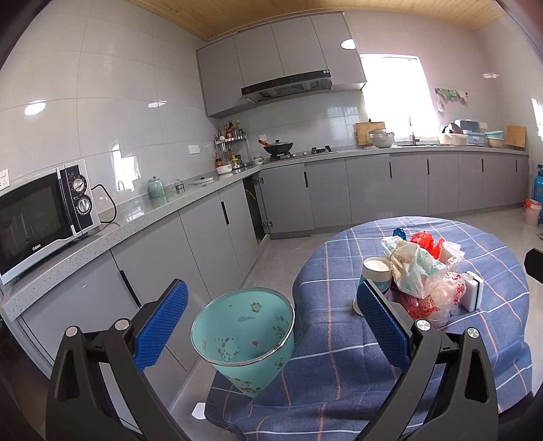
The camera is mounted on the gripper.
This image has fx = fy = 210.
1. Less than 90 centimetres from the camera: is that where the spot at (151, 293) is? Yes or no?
Yes
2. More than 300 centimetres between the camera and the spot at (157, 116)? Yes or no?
No
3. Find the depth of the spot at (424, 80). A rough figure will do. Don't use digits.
One hundred sixty-one centimetres
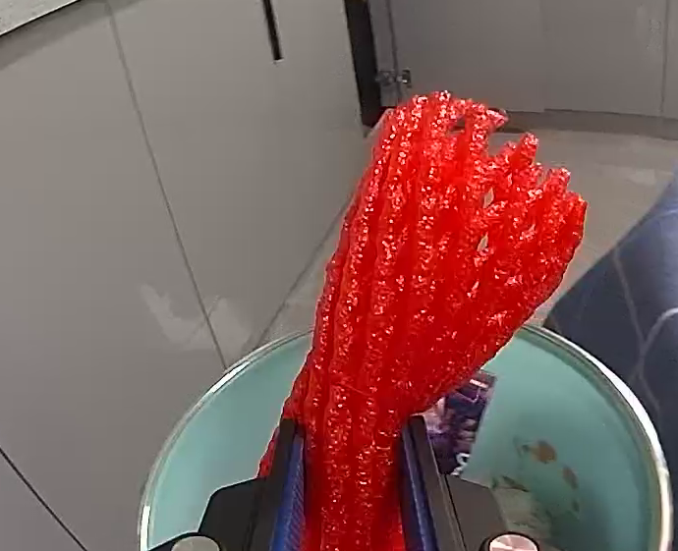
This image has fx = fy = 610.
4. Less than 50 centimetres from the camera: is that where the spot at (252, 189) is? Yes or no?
No
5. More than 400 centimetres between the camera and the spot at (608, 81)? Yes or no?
No
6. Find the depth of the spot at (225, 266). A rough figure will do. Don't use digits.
Ninety-seven centimetres
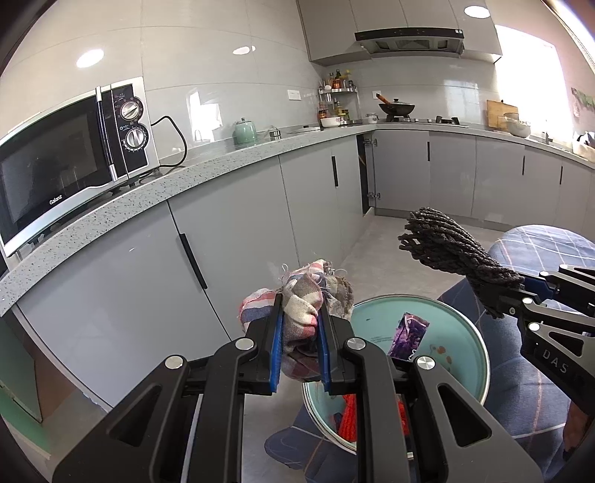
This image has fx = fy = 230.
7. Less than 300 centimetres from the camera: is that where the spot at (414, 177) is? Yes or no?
Yes
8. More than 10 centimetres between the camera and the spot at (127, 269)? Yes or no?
Yes
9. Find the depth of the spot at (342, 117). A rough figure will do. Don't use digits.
One hundred ninety-four centimetres
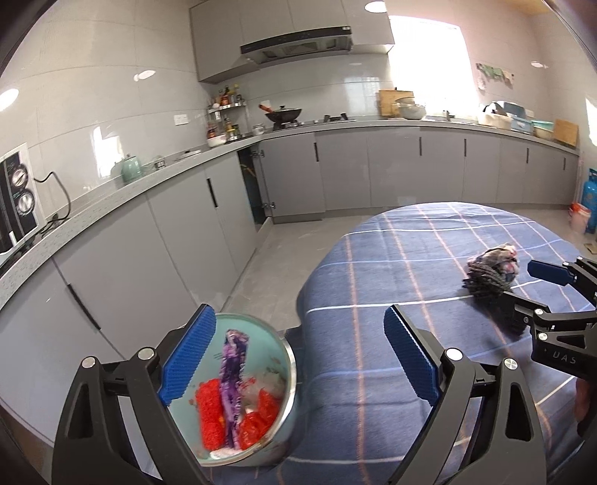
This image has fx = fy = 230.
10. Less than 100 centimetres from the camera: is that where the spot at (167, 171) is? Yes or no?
Yes
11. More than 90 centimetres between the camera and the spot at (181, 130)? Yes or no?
Yes
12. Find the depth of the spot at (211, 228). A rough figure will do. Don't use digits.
One hundred two centimetres
